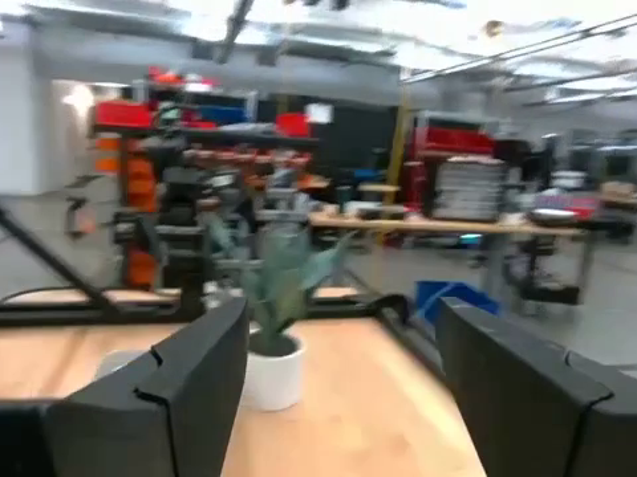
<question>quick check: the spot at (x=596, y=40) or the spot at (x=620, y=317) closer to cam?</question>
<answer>The spot at (x=620, y=317)</answer>
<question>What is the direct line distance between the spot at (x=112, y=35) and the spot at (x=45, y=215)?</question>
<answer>About 211 centimeters</answer>
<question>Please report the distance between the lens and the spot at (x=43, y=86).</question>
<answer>About 452 centimeters</answer>
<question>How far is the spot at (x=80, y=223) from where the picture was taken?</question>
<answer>About 419 centimeters</answer>
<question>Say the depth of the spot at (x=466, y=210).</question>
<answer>About 268 centimeters</answer>
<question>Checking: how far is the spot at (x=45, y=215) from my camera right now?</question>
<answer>About 454 centimeters</answer>
